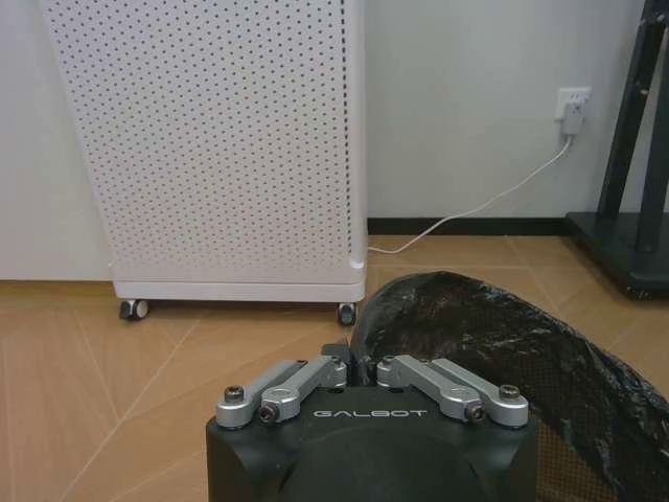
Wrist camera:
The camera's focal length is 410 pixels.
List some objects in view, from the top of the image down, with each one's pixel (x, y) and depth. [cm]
white wall socket: [566, 96], 111.8 cm
white power adapter: [574, 116], 110.9 cm
white pegboard rack: [222, 141], 74.1 cm
black metal stand: [633, 248], 96.9 cm

